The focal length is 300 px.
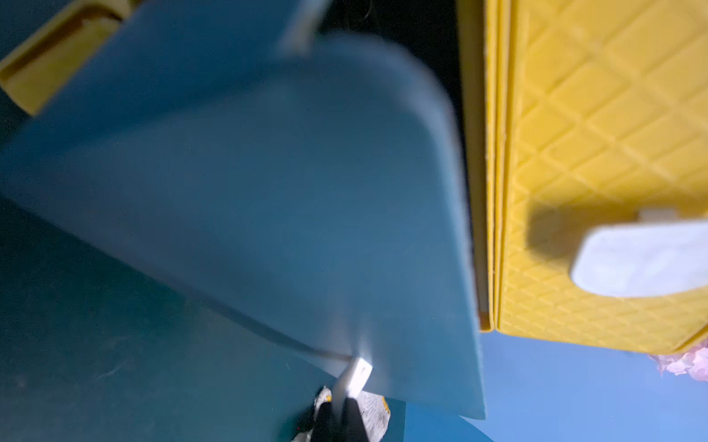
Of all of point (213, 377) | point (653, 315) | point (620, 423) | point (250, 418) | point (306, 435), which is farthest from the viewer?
point (620, 423)

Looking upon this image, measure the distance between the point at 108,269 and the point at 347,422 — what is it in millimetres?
115

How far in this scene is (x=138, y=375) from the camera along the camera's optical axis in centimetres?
13.2

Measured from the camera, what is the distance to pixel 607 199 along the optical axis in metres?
0.080

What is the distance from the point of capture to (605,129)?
0.065 m

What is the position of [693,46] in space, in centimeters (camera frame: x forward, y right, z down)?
(5.2, 5.4, -2.6)

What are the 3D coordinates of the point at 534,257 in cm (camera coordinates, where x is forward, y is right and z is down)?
(10.9, 6.3, 1.2)

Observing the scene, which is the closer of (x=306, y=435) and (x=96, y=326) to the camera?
(x=96, y=326)

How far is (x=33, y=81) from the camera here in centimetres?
9.7

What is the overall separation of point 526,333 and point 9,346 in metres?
0.228

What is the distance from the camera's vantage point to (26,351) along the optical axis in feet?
0.324

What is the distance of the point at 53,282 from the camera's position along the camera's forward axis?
0.347ft

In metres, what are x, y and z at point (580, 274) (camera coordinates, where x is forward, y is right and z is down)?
(0.095, 0.068, 0.015)

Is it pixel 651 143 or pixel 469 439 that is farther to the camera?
pixel 469 439

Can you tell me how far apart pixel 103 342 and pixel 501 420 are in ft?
2.157

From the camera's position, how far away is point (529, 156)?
0.074m

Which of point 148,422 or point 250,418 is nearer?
point 148,422

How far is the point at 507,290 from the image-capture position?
5.22 inches

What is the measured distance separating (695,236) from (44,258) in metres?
0.195

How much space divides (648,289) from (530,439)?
60.6cm

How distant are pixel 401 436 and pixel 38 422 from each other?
546mm

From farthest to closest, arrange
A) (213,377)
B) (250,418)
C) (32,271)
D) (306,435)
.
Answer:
(306,435)
(250,418)
(213,377)
(32,271)

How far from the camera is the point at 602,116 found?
0.063 meters
